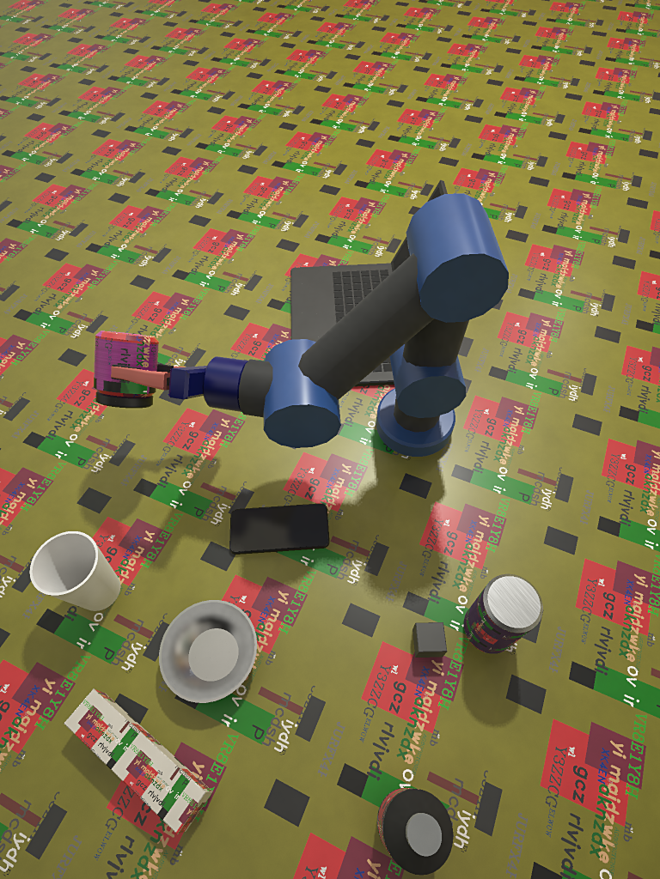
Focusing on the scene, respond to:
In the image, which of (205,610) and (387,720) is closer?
(387,720)

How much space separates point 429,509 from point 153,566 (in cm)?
40.7

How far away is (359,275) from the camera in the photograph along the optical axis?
3.458 ft

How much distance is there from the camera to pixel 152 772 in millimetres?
581

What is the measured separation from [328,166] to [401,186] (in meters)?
0.194

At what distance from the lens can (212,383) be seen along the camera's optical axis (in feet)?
2.171

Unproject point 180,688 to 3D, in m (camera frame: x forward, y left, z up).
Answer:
(0.640, 0.181, -0.301)

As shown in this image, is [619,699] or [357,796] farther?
[619,699]

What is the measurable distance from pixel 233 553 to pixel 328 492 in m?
0.167

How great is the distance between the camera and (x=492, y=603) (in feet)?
1.944

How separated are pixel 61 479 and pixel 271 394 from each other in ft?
1.364

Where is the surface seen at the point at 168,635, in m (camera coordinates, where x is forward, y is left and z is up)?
(0.665, 0.204, -0.247)

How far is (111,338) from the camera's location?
67.1cm

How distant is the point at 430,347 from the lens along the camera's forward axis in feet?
2.181

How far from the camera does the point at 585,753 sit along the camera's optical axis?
2.027 feet

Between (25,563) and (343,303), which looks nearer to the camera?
(25,563)

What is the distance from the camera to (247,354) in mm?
962
